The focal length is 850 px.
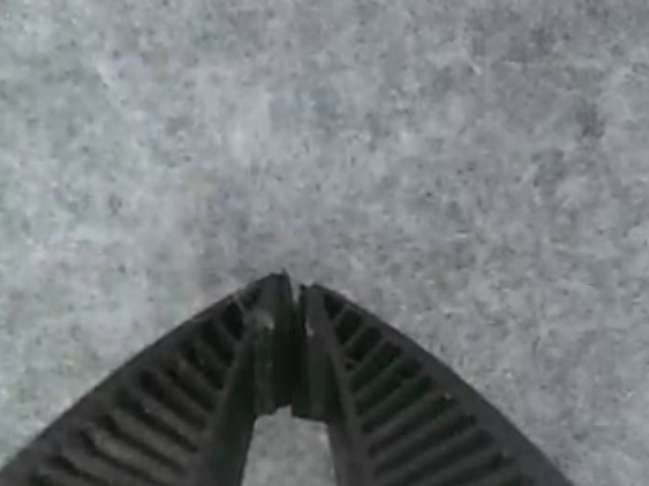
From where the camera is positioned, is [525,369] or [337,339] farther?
[525,369]

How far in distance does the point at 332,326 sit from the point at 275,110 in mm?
37

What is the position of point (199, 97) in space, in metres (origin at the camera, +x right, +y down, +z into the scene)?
(-0.020, -0.023, 0.134)

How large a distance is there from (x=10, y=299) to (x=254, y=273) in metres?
0.036

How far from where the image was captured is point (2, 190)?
0.428 ft

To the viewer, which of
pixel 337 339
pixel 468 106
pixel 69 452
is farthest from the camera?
pixel 468 106

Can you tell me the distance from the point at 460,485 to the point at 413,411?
1.3 centimetres

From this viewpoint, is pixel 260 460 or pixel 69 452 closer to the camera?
pixel 69 452

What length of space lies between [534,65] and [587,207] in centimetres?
2.6

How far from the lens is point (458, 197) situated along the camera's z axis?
0.459 ft

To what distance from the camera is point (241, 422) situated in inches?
4.29

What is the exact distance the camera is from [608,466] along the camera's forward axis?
0.473 feet

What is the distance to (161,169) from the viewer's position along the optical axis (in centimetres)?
13.3

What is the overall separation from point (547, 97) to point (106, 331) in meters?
0.081

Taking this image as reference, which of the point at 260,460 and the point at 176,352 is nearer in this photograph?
the point at 176,352

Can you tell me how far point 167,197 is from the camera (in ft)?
0.438

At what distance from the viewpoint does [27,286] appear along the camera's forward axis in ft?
0.431

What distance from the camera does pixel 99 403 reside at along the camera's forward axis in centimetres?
10.2

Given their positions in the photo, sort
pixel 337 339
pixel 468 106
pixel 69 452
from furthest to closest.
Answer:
pixel 468 106, pixel 337 339, pixel 69 452

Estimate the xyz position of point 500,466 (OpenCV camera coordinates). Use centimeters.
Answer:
(1.9, 2.4, 9.4)

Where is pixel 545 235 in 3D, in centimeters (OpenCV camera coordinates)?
(3.7, -0.1, 14.2)

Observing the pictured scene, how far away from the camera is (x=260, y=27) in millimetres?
135
